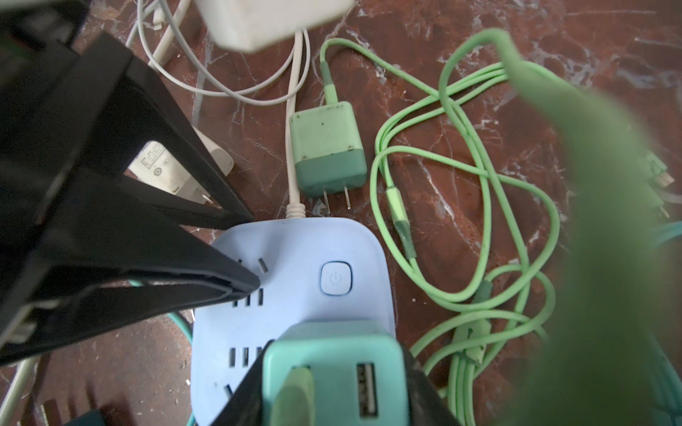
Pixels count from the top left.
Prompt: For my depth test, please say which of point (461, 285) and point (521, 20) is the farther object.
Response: point (521, 20)

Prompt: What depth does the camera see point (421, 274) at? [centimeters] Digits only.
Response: 14

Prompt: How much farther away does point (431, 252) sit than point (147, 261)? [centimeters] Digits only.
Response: 9

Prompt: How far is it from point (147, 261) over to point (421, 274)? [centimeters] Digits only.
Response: 13

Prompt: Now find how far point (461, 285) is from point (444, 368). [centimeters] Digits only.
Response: 4

